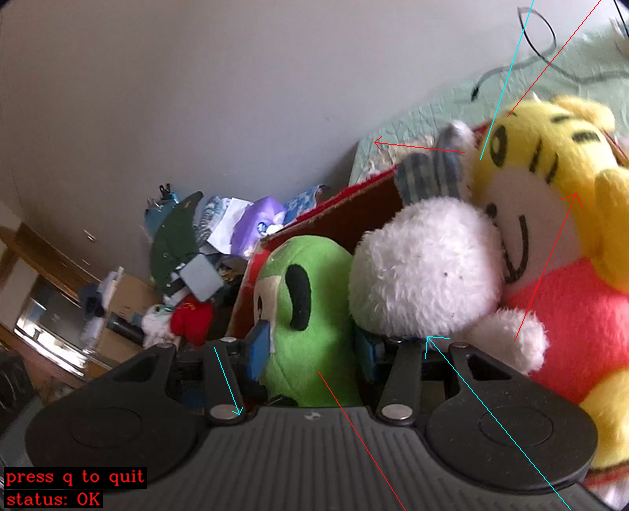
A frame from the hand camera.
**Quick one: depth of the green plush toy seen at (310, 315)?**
roughly 0.143 meters

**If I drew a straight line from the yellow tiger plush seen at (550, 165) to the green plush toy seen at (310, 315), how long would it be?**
roughly 0.128 meters

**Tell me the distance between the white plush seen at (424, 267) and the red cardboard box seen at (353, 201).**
roughly 0.130 meters

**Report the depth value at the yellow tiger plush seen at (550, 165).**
roughly 0.080 meters

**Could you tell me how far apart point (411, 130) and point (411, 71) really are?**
roughly 0.122 meters

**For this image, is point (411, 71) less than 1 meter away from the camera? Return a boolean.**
true

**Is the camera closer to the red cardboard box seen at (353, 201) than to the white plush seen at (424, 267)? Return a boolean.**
false

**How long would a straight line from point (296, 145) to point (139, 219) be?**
roughly 0.817 meters

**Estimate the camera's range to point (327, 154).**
roughly 0.650 meters

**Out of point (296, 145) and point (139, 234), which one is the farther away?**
point (139, 234)

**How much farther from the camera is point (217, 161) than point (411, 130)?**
roughly 0.267 meters

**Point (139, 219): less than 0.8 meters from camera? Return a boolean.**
false

